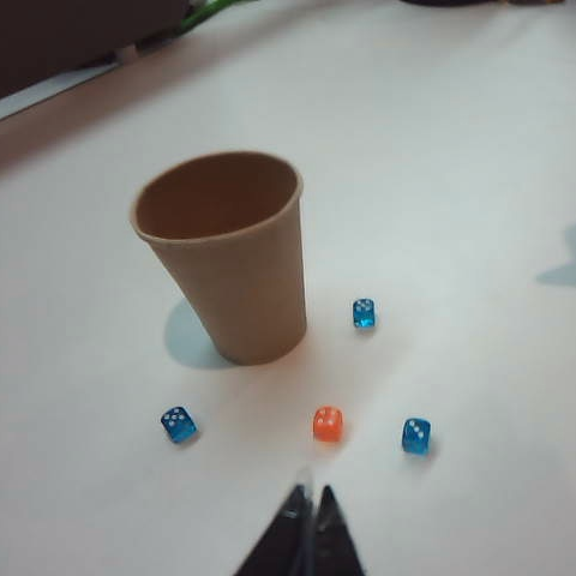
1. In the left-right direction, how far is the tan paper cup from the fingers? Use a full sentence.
The arm's lateral step to align the jaws with the tan paper cup is 2.7 in to the left.
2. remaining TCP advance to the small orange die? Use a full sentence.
Counting only the direction the gripper points, the small orange die is ahead of the jaw tips by 4.9 in.
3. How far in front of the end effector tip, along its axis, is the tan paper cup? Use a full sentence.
Only counting the approach direction, the tan paper cup is forward of the fingertip plane by 8.1 in.
